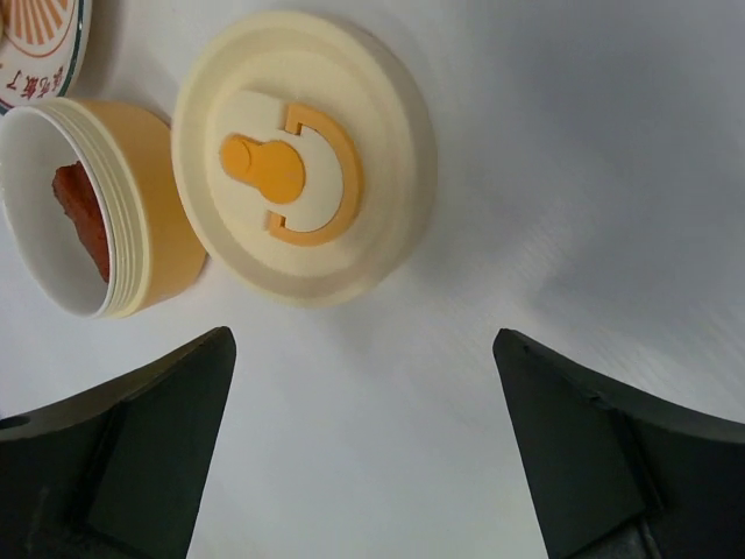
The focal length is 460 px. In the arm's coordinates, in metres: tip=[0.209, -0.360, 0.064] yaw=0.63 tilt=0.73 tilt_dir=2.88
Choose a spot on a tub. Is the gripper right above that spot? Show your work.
Tub: at (129, 223)
Where the gripper would land: (426, 299)
Gap right in the image ≈ -0.131 m
Gap up in the image ≈ 0.025 m
Image right, in the arm's axes = (cos(yaw), sin(yaw)) = (cos(0.63), sin(0.63)) = (0.808, 0.589)
Image up, in the arm's axes = (-sin(yaw), cos(yaw)) = (-0.589, 0.808)
Move = gap right * image right + gap up * image up = -0.131 * (0.808, 0.589) + 0.025 * (-0.589, 0.808) = (-0.121, -0.057) m
New position = tip + move = (0.209, -0.360) + (-0.121, -0.057) = (0.088, -0.417) m
Length of the move = sqrt((-0.121)^2 + (-0.057)^2) = 0.134 m
Lined up (within 0.02 m)? 0.134 >= 0.02, so no
